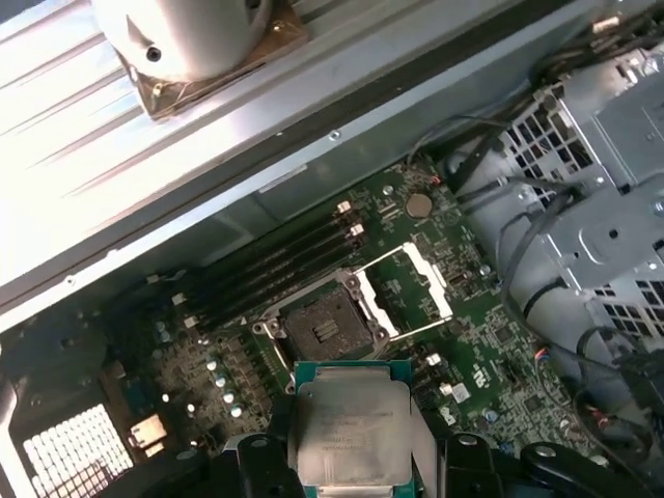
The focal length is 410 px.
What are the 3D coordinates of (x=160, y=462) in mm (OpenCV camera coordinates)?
(-42, 52, 102)

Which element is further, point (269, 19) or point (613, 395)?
point (269, 19)

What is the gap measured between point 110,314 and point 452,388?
26.6 centimetres

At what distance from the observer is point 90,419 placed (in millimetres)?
274

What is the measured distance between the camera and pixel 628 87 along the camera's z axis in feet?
0.837

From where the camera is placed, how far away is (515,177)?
342 millimetres

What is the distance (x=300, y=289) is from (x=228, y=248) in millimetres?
67

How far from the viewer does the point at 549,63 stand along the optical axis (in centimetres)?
27.0

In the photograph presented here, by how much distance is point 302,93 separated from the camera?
367 millimetres

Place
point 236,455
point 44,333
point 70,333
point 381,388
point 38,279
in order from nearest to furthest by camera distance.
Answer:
1. point 236,455
2. point 381,388
3. point 38,279
4. point 44,333
5. point 70,333

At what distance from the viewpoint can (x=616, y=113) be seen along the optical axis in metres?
0.255

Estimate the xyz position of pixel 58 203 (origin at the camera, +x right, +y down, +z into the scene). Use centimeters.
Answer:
(-24.3, -4.5, 36.5)

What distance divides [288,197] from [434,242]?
129 mm

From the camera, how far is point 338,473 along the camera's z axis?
15.2cm

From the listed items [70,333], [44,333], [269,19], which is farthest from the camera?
[269,19]

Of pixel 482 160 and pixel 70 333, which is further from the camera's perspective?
pixel 482 160

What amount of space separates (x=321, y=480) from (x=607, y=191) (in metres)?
0.236

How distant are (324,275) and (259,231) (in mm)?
61

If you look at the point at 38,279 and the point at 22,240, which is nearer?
the point at 38,279

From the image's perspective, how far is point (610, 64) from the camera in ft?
0.842

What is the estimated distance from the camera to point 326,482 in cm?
15.2

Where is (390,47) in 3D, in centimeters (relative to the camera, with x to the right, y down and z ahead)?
(5.5, -18.6, 36.8)

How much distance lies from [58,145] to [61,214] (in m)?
0.063
